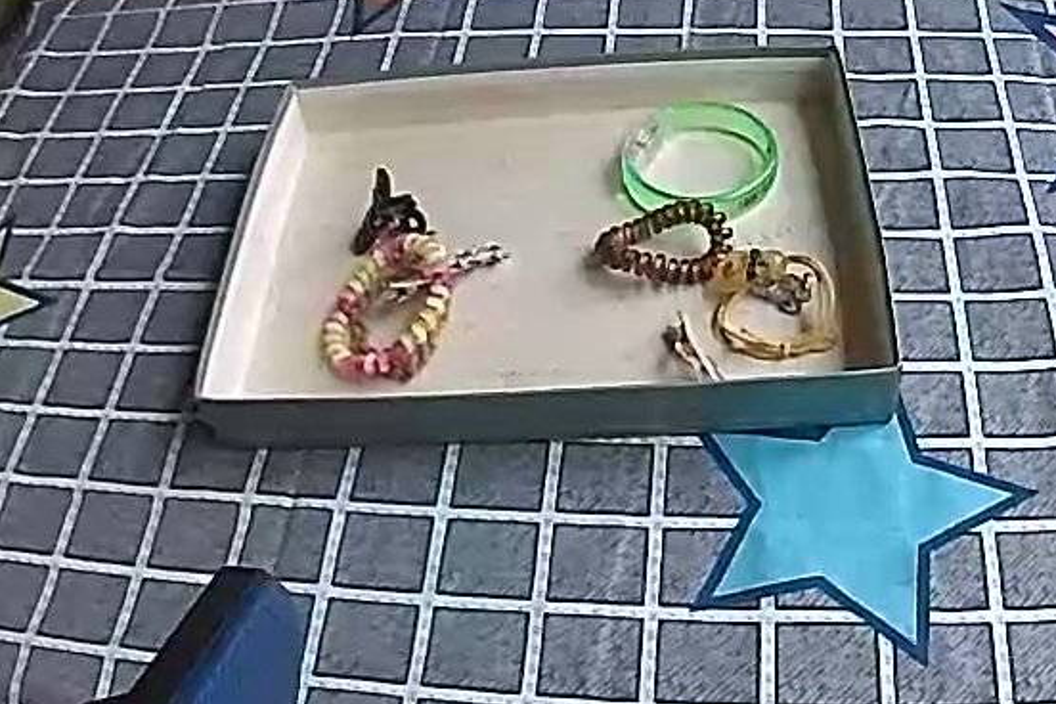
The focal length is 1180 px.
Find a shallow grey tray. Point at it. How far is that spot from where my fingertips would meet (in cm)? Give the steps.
Where the fingertips would meet: at (710, 596), depth ~ 12.9 cm
Shallow grey tray: at (546, 351), depth ~ 50.6 cm
Forward = object depth - fingertip depth = 50.6 - 12.9 = 37.7 cm
Right of the fingertips ~ -6.8 cm
Down from the fingertips ~ -0.2 cm
Straight-line distance = sqrt(forward**2 + right**2 + down**2) = sqrt(37.7**2 + (-6.8)**2 + (-0.2)**2) = 38.3 cm
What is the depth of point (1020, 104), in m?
0.611
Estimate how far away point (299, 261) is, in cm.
55.0
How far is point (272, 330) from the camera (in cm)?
52.0
